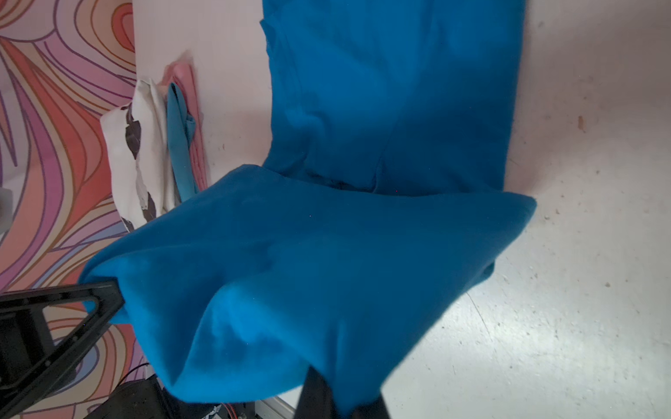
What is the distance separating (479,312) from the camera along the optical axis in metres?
0.218

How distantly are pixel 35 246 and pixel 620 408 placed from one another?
30.82 inches

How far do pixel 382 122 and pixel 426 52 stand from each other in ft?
0.188

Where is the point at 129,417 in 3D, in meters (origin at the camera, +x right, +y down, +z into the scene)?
(-0.246, 0.232, 0.363)

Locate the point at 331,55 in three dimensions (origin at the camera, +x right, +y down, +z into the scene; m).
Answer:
(-0.004, -0.132, 0.258)

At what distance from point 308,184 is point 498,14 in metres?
0.178

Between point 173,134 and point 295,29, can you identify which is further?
point 173,134

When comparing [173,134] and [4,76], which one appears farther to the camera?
[4,76]

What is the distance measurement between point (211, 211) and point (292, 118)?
0.402 ft

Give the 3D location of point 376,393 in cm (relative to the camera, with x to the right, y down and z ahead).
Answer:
(1.0, 4.1, 7.3)

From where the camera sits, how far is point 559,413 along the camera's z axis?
19.6 cm

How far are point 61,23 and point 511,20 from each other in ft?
2.379

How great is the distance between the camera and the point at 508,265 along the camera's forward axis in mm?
202

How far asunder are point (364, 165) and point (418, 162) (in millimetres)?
48

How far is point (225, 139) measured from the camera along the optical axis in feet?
1.294

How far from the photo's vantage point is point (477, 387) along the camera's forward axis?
225 millimetres

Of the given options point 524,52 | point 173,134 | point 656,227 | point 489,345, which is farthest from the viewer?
point 173,134

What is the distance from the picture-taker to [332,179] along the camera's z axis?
0.879 feet

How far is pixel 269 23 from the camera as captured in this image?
30.5 cm

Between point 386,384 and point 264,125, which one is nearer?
point 386,384

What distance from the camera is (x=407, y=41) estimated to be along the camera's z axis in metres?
0.214

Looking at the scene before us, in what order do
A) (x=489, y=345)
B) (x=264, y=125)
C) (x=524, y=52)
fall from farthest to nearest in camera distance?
(x=264, y=125) > (x=489, y=345) > (x=524, y=52)

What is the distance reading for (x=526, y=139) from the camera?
0.608ft
